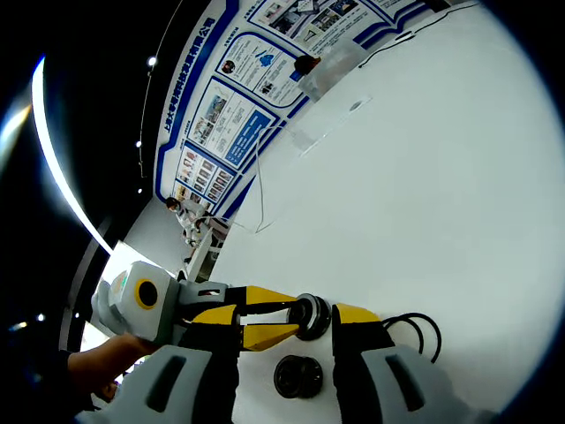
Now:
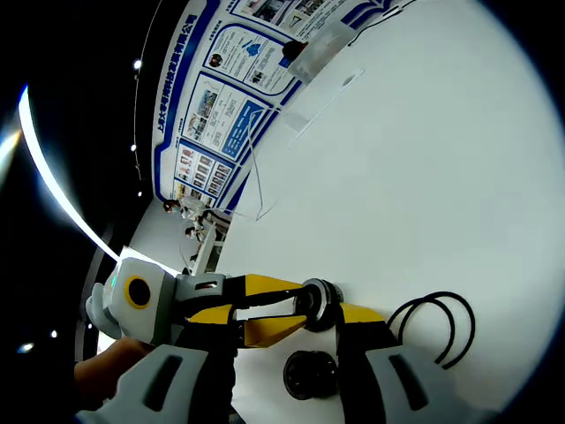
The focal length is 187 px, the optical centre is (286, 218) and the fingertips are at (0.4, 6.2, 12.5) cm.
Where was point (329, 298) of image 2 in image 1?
[319, 311]
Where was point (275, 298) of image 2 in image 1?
[272, 308]
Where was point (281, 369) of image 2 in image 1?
[272, 371]
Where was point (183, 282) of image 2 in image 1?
[187, 287]
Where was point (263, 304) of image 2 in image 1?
[260, 312]
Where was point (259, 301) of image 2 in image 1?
[258, 310]
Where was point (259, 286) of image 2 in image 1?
[258, 297]
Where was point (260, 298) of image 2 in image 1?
[259, 307]
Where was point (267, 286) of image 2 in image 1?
[265, 297]
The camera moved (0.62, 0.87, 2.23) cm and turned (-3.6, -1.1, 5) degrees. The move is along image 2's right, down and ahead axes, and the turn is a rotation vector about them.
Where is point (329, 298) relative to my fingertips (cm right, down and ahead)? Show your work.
In image 1: (319, 311)
Lens distortion: small
Corrected for the turn = (319, 311) rotated by (3.6, 1.1, -5) degrees = (329, 294)
Disparity in y = 294 - 298 = -4 px, too small to triangulate
Estimated depth ≈ 12.2 cm
Right of the camera ≈ 3.1 cm
Down from the camera ≈ 5.6 cm
Offset = (right, down, depth) - fingertips = (3.1, 5.6, 12.2) - (0.4, 6.2, 12.5) = (2.7, -0.6, -0.3) cm
Would closing now pinch that exact spot? maybe
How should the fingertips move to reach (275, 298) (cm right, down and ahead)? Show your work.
In image 1: (272, 308)
Lens distortion: small
Corrected for the turn = (272, 308) rotated by (3.6, 1.1, -5) degrees = (283, 295)
Disparity in x = 283 - 275 = 8 px, too small to triangulate
Estimated depth ≈ 14.1 cm
Right of the camera ≈ -0.8 cm
Down from the camera ≈ 6.4 cm
Offset = (right, down, depth) - fingertips = (-0.8, 6.4, 14.1) - (0.4, 6.2, 12.5) = (-1.2, 0.2, 1.6) cm
Would closing now pinch that exact spot? no
